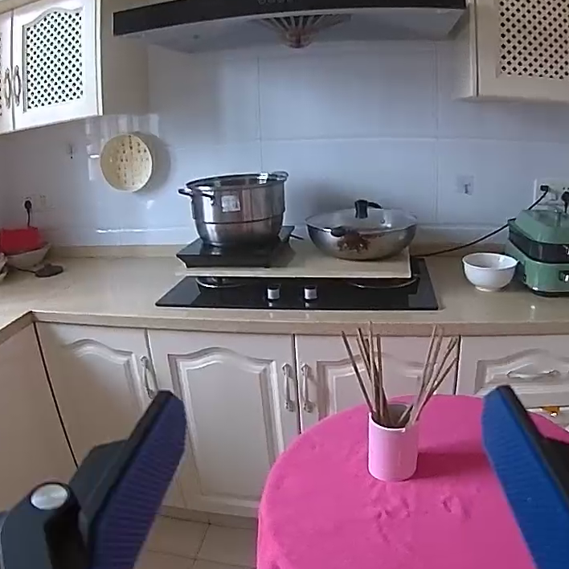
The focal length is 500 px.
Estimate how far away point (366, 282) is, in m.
1.366
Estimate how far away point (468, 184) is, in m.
1.560
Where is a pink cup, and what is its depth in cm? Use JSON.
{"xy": [391, 447], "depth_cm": 70.6}
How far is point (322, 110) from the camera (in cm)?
154.5
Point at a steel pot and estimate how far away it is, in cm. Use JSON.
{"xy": [235, 207], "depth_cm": 129.0}
